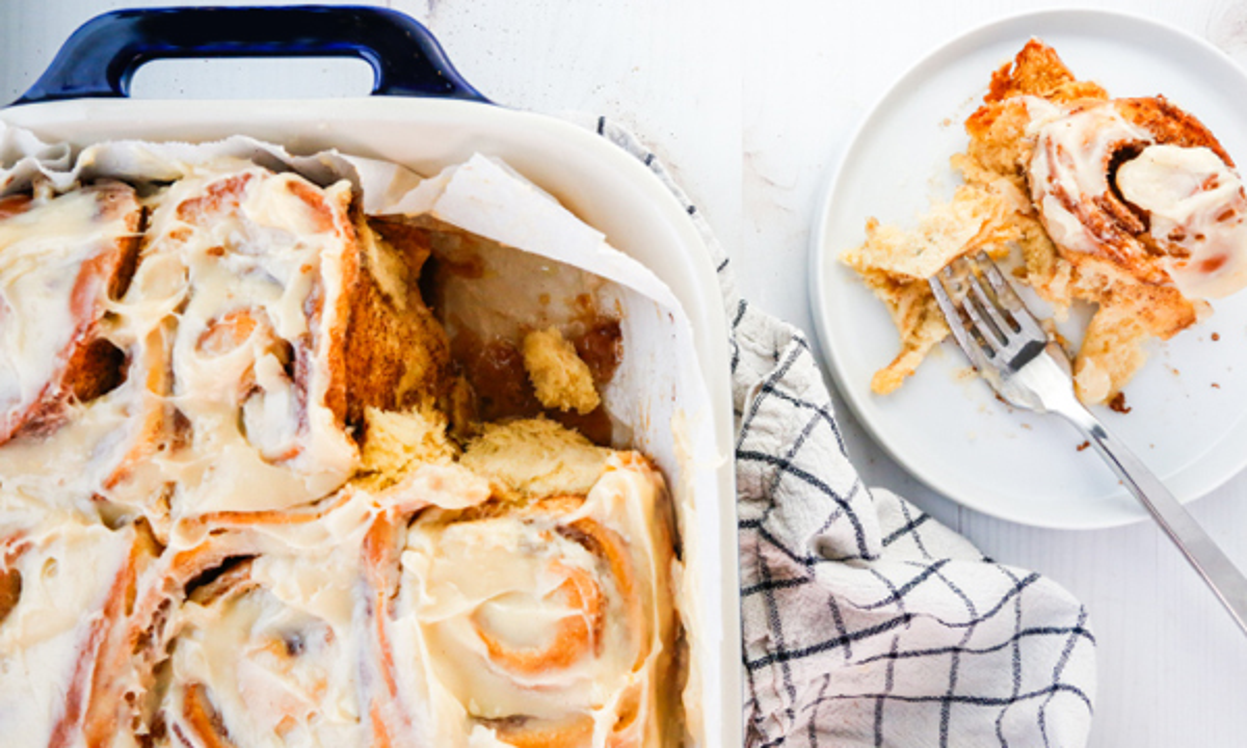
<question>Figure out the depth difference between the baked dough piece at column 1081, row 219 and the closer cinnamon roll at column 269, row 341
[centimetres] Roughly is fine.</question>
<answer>8</answer>
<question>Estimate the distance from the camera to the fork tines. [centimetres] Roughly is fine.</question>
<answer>46</answer>
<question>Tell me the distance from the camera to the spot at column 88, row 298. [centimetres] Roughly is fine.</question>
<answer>36</answer>
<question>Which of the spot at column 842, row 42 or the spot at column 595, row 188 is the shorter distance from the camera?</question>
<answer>spot at column 595, row 188</answer>
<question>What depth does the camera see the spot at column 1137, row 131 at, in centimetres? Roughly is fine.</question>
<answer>45</answer>
